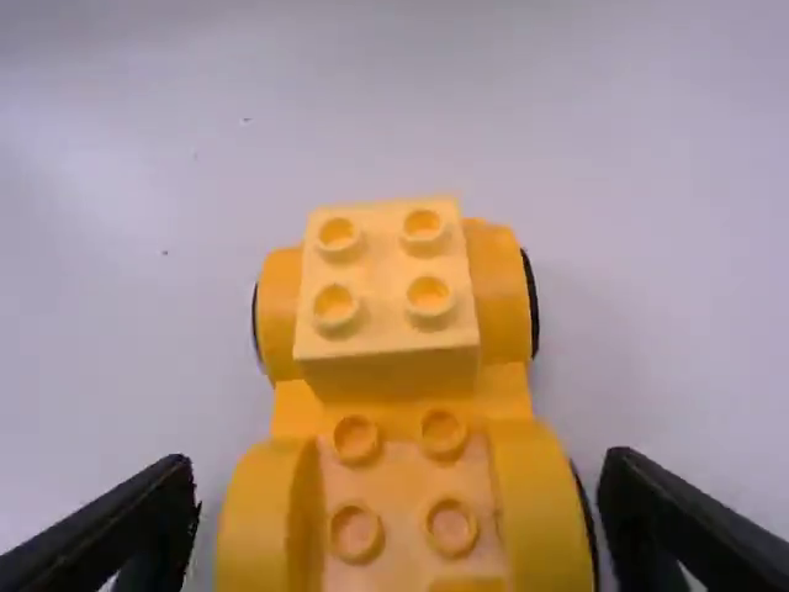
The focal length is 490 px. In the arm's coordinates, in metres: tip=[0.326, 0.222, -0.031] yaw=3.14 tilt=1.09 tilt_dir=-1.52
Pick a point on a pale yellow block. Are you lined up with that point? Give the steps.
Pale yellow block: pixel (388, 276)
Where the gripper would land, going straight down: (399, 478)
Gap right in the image ≈ 0.001 m
Gap up in the image ≈ 0.027 m
Image right, in the arm's axes = (cos(yaw), sin(yaw)) = (cos(3.14), sin(3.14)) = (-1.000, 0.002)
Image up, in the arm's axes = (-sin(yaw), cos(yaw)) = (-0.002, -1.000)
Move = gap right × image right + gap up × image up = 0.001 × (-1.000, 0.002) + 0.027 × (-0.002, -1.000) = (-0.001, -0.027) m
Target = tip + move = (0.326, 0.222) + (-0.001, -0.027) = (0.325, 0.195) m
Length of the move = √((-0.001)² + (-0.027)²) = 0.027 m
Lined up (within 0.02 m)? 0.027 ≥ 0.02, so no
